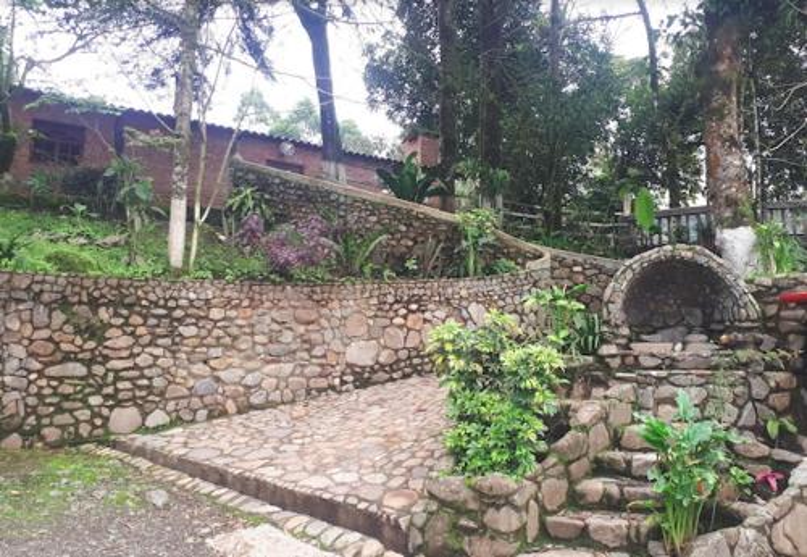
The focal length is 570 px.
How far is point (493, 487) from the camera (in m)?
4.07
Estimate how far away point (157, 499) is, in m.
5.18
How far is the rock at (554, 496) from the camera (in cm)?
435.5
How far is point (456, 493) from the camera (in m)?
4.14
